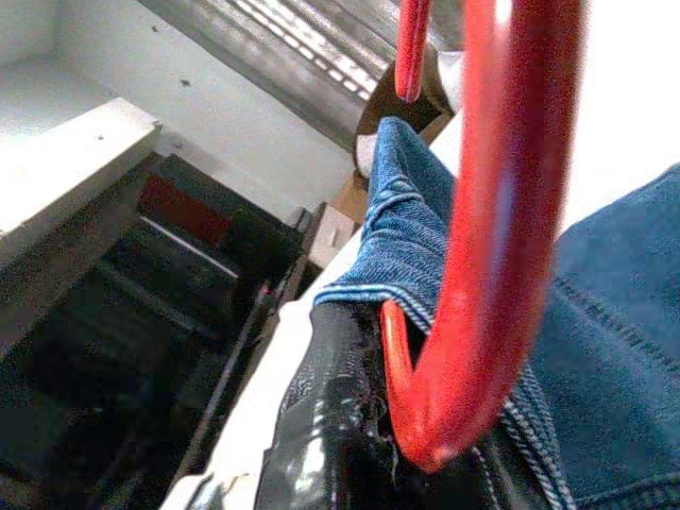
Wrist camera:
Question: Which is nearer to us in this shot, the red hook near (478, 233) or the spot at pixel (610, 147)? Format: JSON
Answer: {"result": "red hook near (478, 233)"}

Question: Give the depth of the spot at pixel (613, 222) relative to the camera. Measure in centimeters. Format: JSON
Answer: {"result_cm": 27.6}

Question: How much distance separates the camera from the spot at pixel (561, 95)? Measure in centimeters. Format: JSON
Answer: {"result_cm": 5.0}

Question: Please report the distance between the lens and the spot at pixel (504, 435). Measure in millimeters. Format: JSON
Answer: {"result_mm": 66}

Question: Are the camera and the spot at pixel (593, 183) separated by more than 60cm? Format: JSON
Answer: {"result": false}

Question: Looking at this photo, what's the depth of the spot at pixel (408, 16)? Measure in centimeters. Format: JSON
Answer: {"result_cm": 11.8}

